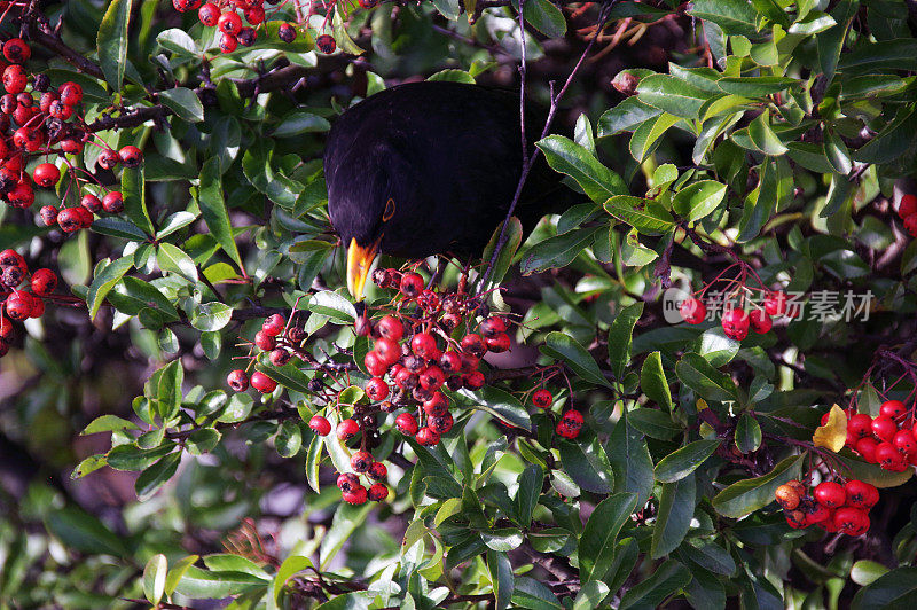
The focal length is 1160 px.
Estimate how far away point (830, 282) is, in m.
0.608
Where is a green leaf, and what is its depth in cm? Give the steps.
Location: (217, 209)
Edges: (205, 162), (240, 268)
Apparent size = sqrt((240 - 205)^2 + (268 - 162)^2) = 112 px
Actual size: about 5.4 cm
Depth = focal length * actual size / apparent size = 1160 * 5.4 / 112 = 55.9 cm
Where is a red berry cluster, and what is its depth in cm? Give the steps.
Location: (739, 315)
Edges: (681, 317), (792, 313)
Apparent size = sqrt((792 - 681)^2 + (317 - 313)^2) = 111 px
Actual size: about 4.8 cm
Depth = focal length * actual size / apparent size = 1160 * 4.8 / 111 = 50.2 cm
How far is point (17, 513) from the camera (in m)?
0.680
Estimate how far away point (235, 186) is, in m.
0.602
